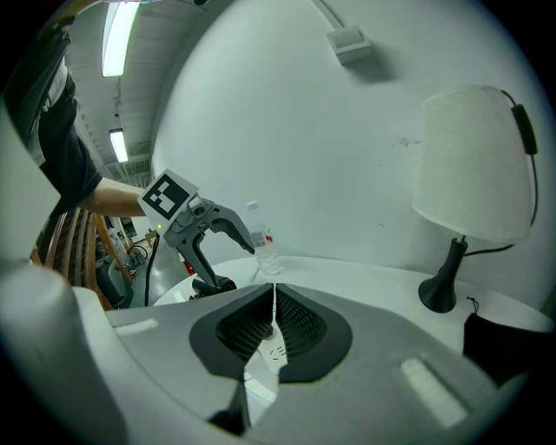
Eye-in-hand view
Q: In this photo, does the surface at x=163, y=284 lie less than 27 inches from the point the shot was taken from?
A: No
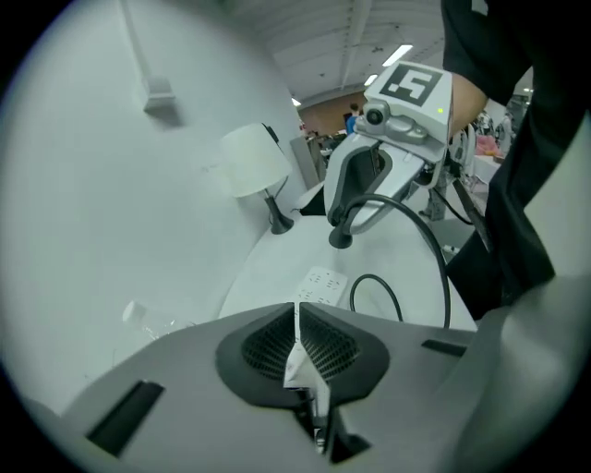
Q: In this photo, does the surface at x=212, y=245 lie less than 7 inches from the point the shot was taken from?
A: No
